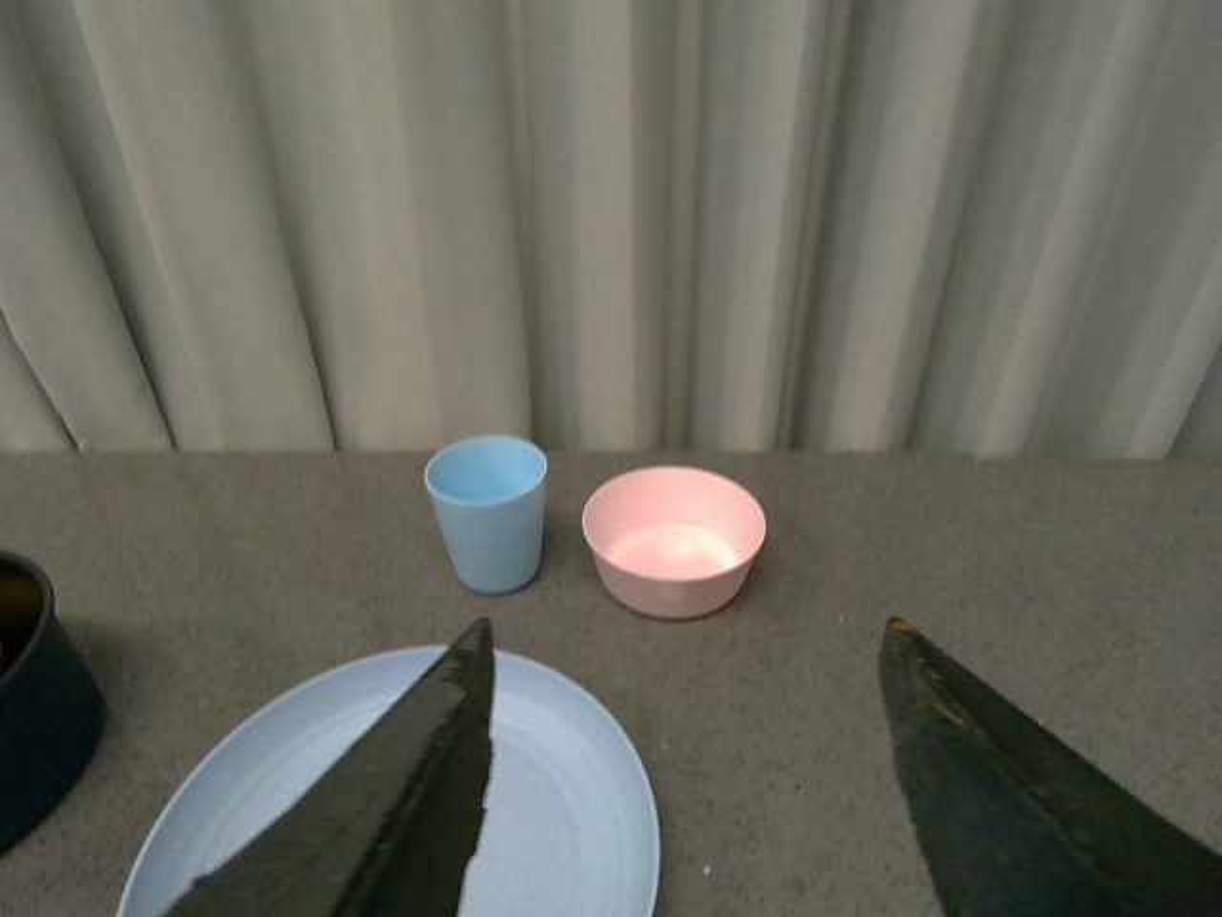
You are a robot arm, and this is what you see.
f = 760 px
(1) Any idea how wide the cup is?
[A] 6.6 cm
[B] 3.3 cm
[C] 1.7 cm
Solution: A
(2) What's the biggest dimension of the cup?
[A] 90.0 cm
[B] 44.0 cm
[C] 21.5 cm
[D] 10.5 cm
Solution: D
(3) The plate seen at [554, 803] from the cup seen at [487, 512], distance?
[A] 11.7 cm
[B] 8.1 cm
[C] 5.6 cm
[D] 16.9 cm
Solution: D
